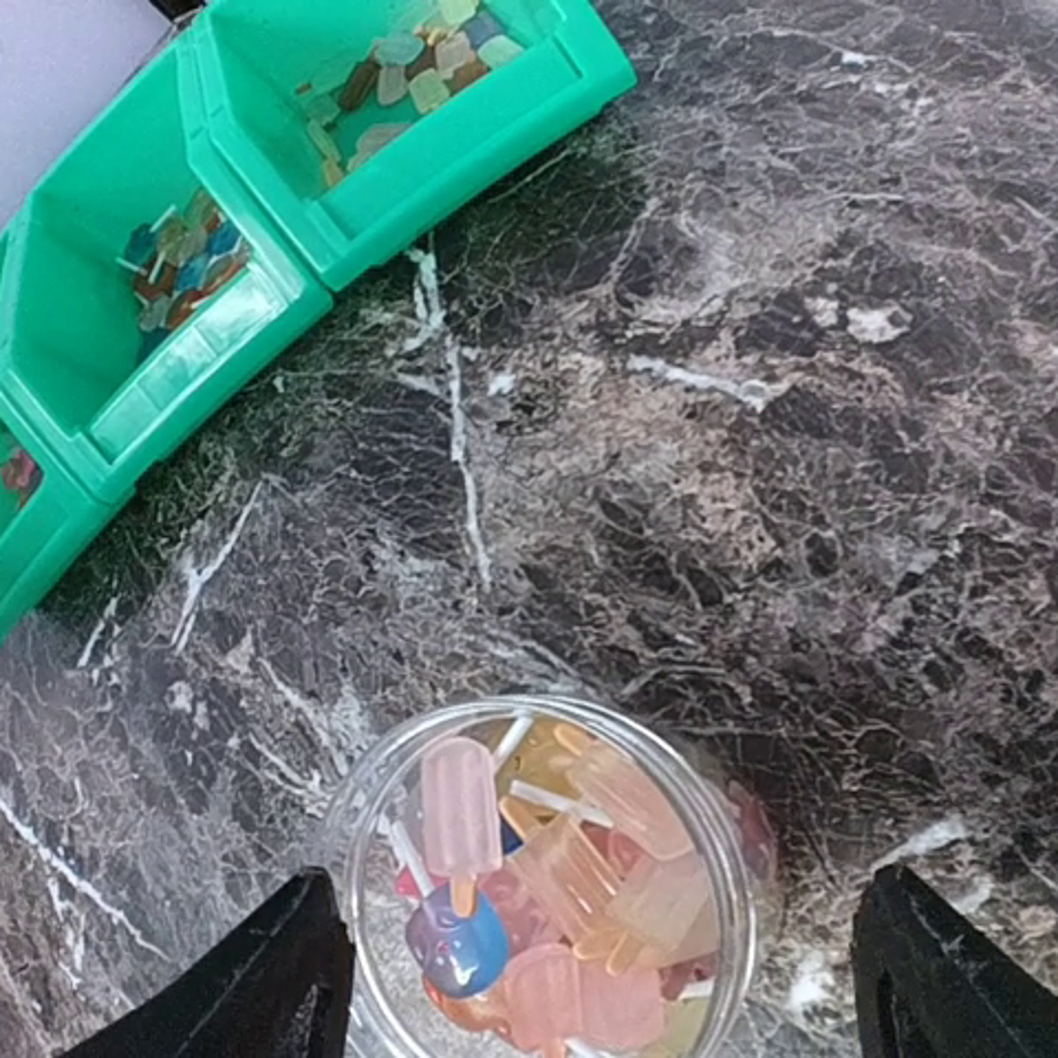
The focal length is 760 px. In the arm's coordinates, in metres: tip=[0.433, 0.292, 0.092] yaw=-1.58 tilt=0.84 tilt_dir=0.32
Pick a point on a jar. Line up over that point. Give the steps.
Jar: pixel (739, 891)
Going straight down, the gripper lands at: (664, 885)
Error right in the image ≈ 0.013 m
Error up in the image ≈ -0.001 m
Image right, in the arm's axes = (cos(yaw), sin(yaw)) = (cos(-1.58), sin(-1.58)) = (-0.009, -1.000)
Image up, in the arm's axes = (-sin(yaw), cos(yaw)) = (1.000, -0.009)
Move = error right × image right + error up × image up = 0.013 × (-0.009, -1.000) + (-0.001) × (1.000, -0.009) = (-0.001, -0.013) m
Target = tip + move = (0.433, 0.292) + (-0.001, -0.013) = (0.432, 0.279) m
Length of the move = √((-0.001)² + (-0.013)²) = 0.013 m
Lined up already (within 0.02 m)? 0.013 < 0.02, so yes
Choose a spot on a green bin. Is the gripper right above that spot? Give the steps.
Green bin: pixel (258, 49)
Going straight down, the gripper lands at: (664, 885)
Error right in the image ≈ -0.173 m
Error up in the image ≈ 0.317 m
Image right, in the arm's axes = (cos(yaw), sin(yaw)) = (cos(-1.58), sin(-1.58)) = (-0.009, -1.000)
Image up, in the arm's axes = (-sin(yaw), cos(yaw)) = (1.000, -0.009)
Move = error right × image right + error up × image up = -0.173 × (-0.009, -1.000) + 0.317 × (1.000, -0.009) = (0.319, 0.170) m
Target = tip + move = (0.433, 0.292) + (0.319, 0.170) = (0.752, 0.462) m
Length of the move = √(0.319² + 0.170²) = 0.361 m
Lined up (within 0.02 m)? 0.361 ≥ 0.02, so no
